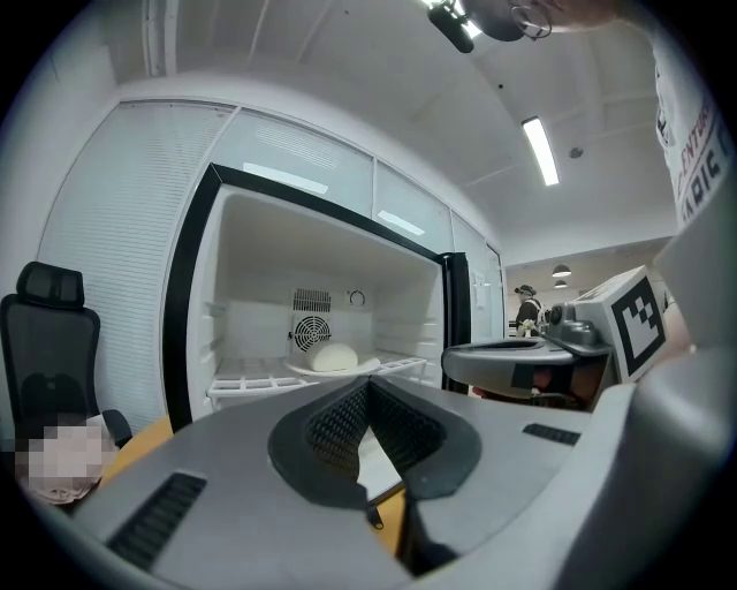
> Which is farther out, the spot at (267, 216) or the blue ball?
Not visible.
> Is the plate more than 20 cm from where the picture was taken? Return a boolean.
True
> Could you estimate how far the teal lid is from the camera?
Not in view.
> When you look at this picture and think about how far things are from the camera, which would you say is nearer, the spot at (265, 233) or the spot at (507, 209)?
The spot at (265, 233).
